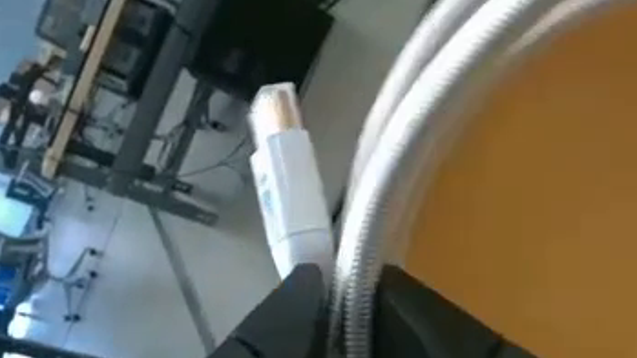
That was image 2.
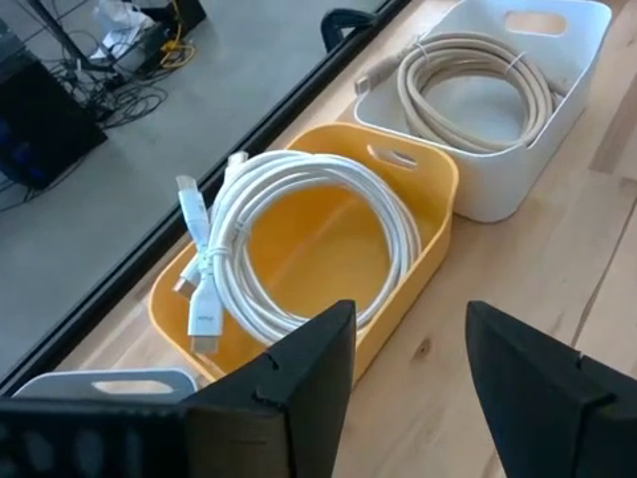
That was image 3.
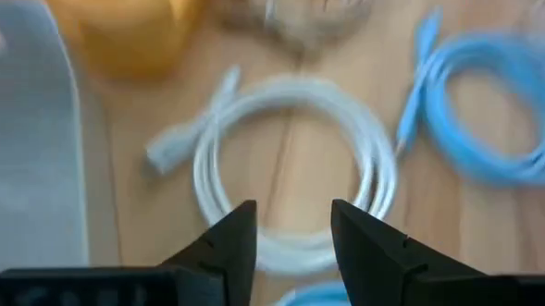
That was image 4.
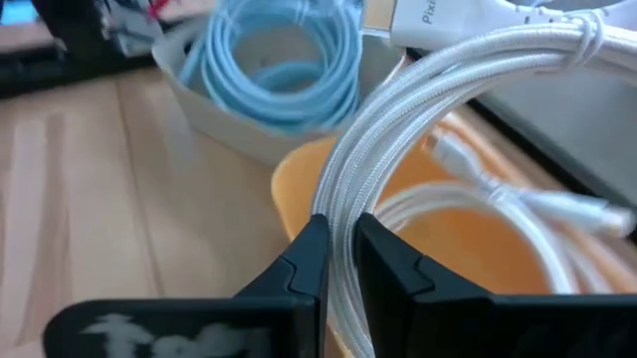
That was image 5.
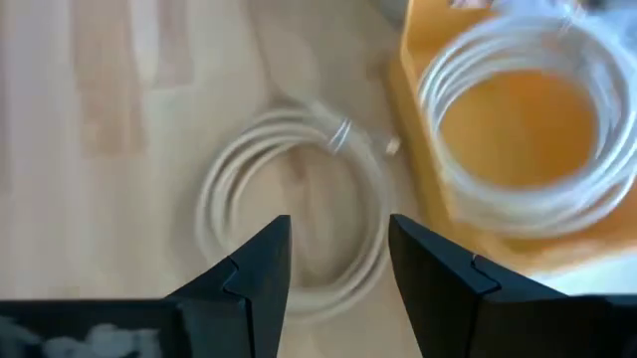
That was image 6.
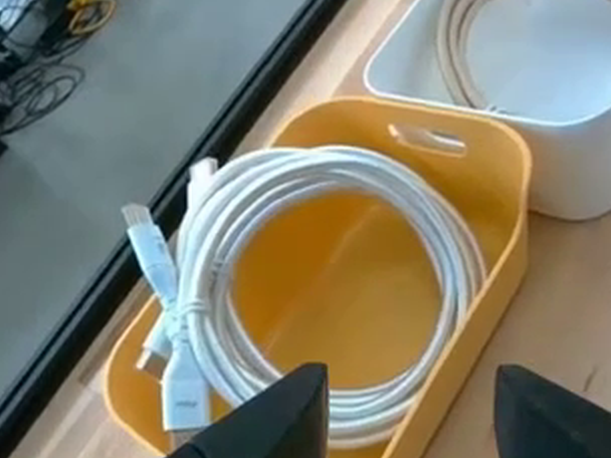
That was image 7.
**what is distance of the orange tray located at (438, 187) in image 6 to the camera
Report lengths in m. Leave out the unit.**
0.23

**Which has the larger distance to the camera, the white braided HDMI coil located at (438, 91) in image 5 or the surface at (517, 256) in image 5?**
surface at (517, 256) in image 5

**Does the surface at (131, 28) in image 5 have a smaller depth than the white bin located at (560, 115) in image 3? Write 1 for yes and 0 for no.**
0

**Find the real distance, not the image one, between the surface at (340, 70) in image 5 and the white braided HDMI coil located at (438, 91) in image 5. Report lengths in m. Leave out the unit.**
0.20

